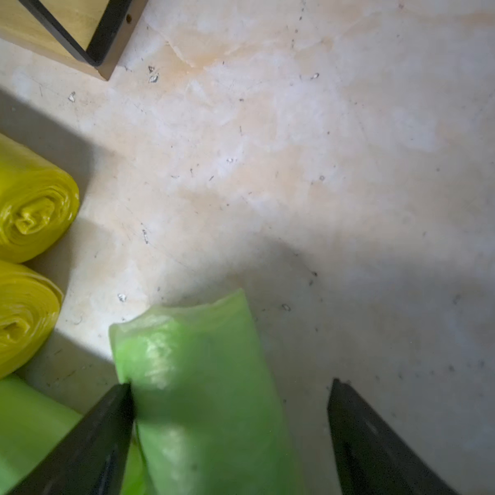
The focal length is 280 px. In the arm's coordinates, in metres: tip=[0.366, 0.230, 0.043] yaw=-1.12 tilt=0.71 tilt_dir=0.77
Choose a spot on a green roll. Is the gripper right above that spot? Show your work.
Green roll: at (199, 428)
Where the gripper would land: (225, 398)
Offset right in the image ≈ -0.004 m
Offset up in the image ≈ -0.005 m
Image right, in the arm's axes = (cos(yaw), sin(yaw)) = (cos(-1.12), sin(-1.12)) = (0.436, -0.900)
Image up, in the arm's axes = (-sin(yaw), cos(yaw)) = (0.900, 0.436)
Move = offset right × image right + offset up × image up = -0.004 × (0.436, -0.900) + (-0.005) × (0.900, 0.436) = (-0.006, 0.001) m
New position = tip + move = (0.366, 0.230) + (-0.006, 0.001) = (0.360, 0.231) m
Distance to move = √((-0.006)² + 0.001²) = 0.006 m
Lined up (within 0.02 m)? 0.006 < 0.02, so yes
